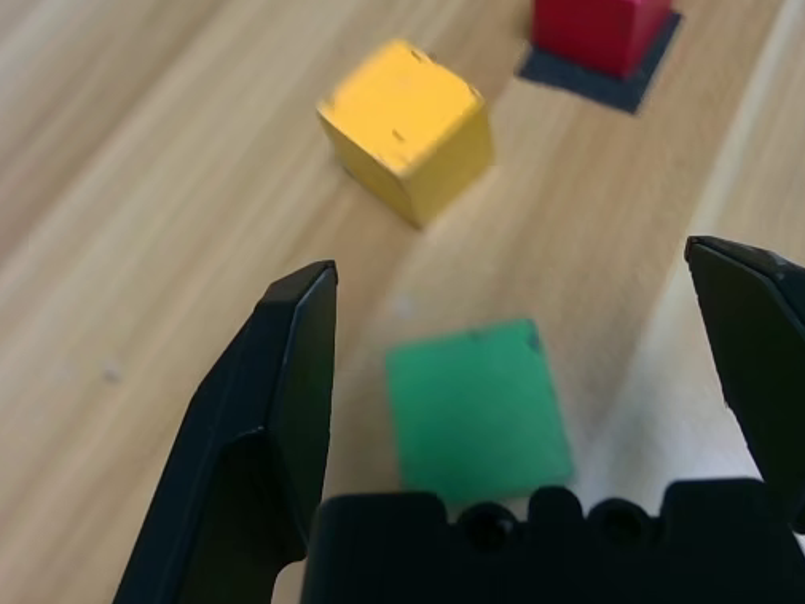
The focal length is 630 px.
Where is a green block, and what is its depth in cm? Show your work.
Position in the image: (474, 400)
Opposite edges: (395, 434), (555, 399)
Size in pixels = sqrt((555 - 395)^2 + (434 - 399)^2) = 164 px
Actual size: about 4.1 cm
Depth = focal length * actual size / size in pixels = 630 * 4.1 / 164 = 15.8 cm
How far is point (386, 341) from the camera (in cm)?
19.7
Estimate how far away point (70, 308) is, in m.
0.215
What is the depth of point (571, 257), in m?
0.202
